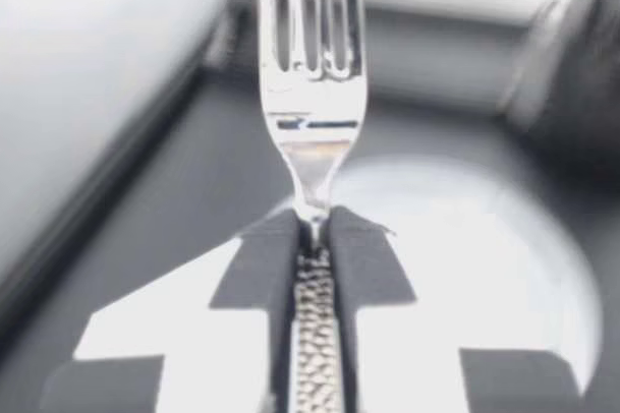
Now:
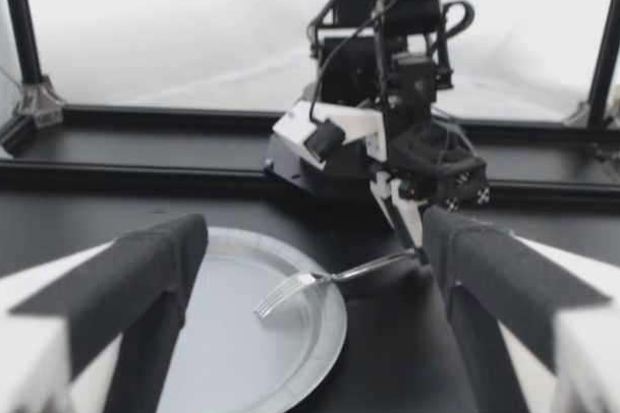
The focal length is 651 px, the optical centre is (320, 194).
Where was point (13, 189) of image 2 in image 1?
[232, 95]
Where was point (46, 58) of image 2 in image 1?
out of view
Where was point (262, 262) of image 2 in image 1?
[501, 226]
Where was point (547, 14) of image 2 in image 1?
out of view
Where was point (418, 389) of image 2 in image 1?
out of view
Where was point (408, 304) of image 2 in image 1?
out of view
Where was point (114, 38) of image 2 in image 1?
out of view
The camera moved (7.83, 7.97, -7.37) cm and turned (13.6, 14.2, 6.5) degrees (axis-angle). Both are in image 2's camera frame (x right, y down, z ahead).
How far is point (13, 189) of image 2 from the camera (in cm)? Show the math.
In image 1: (232, 95)
Lens distortion: small
Without the rotation = (232, 95) rotated by (-13.6, -14.2, -6.5) degrees = (56, 270)
Disparity in y = 270 − 189 = 81 px
Pixels from centre = 270 − 194 = 76 px
Depth = (focal length × move down − pixels from centre × move ahead) ÷ disparity = (651 × 7.97 − 76 × (-7.37)) ÷ 81 = (5188.47 − (-560.12)) ÷ 81 = 5748.59 ÷ 81 = 71.0 cm
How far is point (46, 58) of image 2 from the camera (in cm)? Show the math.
In image 1: out of view, so can't triangulate
Estimated depth ≈ 90.1 cm
